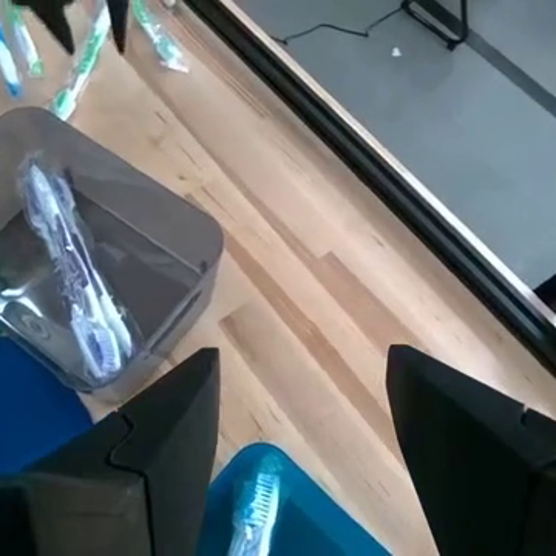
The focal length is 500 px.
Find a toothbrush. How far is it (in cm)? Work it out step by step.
Pixel: (257, 510)
Endpoints: (238, 502), (277, 511)
Size in the image = √((277 - 238)² + (511 - 502)²) = 40 px
Actual size ≈ 2.3 cm
Distance = focal length · actual size / size in the image = 500 · 2.3 / 40 = 28.8 cm
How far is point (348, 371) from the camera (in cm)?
38.1
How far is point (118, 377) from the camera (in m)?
0.300
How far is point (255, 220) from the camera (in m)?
0.433
